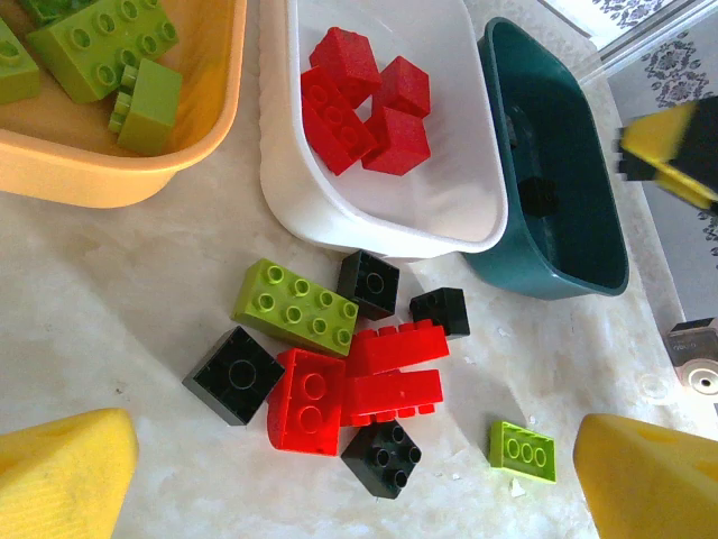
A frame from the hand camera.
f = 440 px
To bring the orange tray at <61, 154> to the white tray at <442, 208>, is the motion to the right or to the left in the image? right
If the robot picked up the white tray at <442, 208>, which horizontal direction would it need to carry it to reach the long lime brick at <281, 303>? left
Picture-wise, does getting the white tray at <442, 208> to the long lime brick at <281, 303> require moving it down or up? down
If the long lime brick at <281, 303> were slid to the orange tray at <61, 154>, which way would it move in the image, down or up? up
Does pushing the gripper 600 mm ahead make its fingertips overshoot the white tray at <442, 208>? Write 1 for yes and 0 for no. 1
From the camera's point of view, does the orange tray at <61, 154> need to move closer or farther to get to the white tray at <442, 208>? farther
